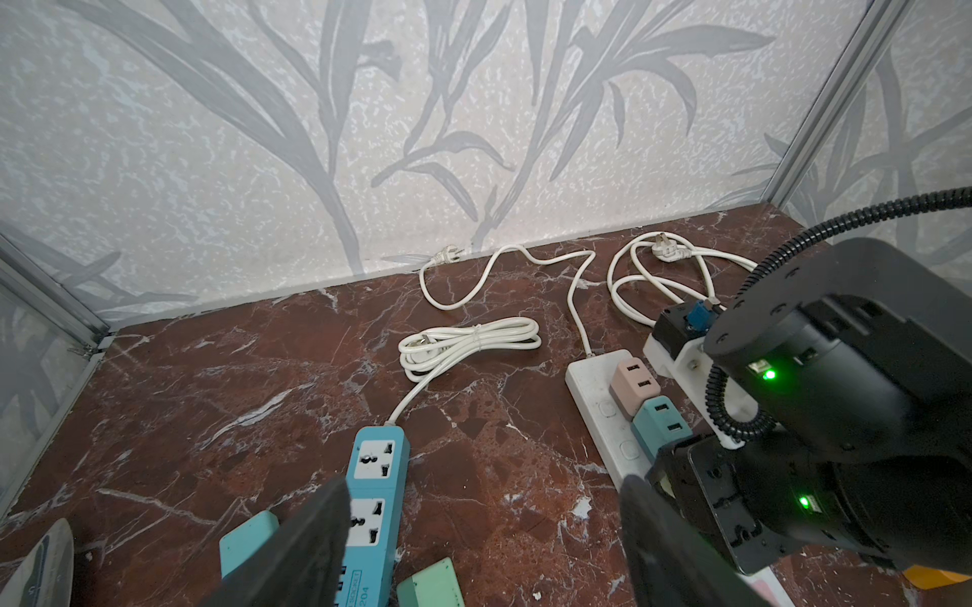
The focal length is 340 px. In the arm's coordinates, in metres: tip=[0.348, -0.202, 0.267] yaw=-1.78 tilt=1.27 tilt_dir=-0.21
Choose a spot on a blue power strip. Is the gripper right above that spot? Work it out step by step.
Blue power strip: pixel (376, 473)
Where the gripper would land: below the picture
Offset right in the picture: about -0.101 m
Offset up in the picture: about 0.095 m
Picture right, in the arm's axes = (cos(yaw), sin(yaw)) = (cos(-1.78), sin(-1.78)) = (-0.208, -0.978)
Picture up, in the arm's axes = (-sin(yaw), cos(yaw)) = (0.978, -0.208)
Move = offset right * picture right + offset up * picture up = -0.101 * (-0.208, -0.978) + 0.095 * (0.978, -0.208) = (0.114, 0.079) m
Target = tip + move = (0.348, -0.202) + (0.114, 0.079) = (0.462, -0.123) m
Distance to move = sqrt(0.114^2 + 0.079^2) = 0.139 m
Lined up (within 0.02 m)? 0.139 >= 0.02, so no
